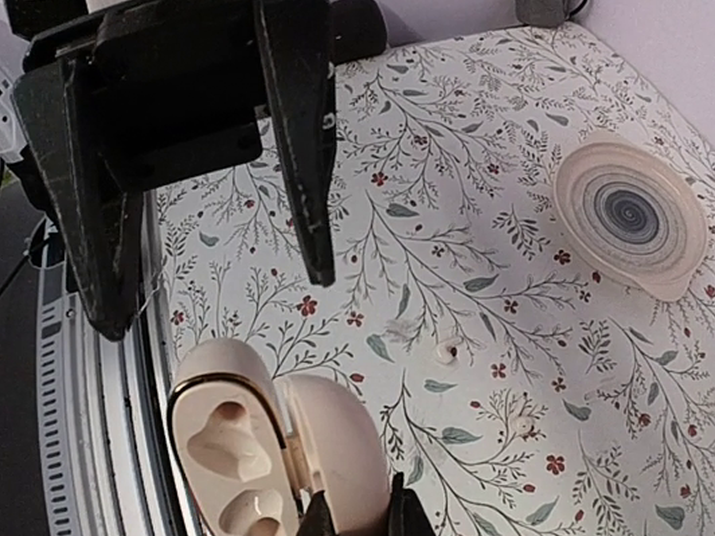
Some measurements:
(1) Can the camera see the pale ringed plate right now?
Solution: Yes
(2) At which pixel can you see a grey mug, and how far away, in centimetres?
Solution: Not in view
